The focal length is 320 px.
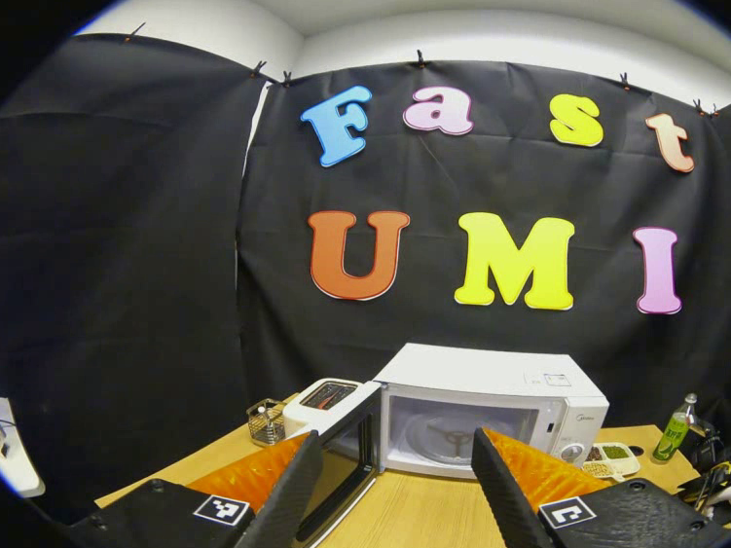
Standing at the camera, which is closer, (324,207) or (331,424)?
(331,424)

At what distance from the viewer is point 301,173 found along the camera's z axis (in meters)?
0.947

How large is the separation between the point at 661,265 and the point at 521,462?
92.5 centimetres

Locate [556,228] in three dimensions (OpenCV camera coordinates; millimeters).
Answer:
(516, -157, 733)

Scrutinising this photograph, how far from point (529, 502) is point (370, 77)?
1.236 metres

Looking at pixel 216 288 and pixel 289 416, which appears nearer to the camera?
pixel 289 416

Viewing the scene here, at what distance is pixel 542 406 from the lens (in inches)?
15.07

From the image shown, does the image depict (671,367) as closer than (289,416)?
No

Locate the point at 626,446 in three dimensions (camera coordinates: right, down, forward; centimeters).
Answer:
(58.1, 43.7, 41.1)

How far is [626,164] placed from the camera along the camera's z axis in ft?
2.112

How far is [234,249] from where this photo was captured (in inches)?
37.50

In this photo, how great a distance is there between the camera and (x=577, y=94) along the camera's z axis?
691mm

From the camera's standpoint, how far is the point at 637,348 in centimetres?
60.2

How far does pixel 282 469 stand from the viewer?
9.6cm

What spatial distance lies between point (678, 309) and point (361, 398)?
0.923 meters

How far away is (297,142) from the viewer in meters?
0.964

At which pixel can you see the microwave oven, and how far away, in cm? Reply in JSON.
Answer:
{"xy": [491, 404], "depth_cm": 40.8}

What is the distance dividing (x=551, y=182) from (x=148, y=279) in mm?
1180
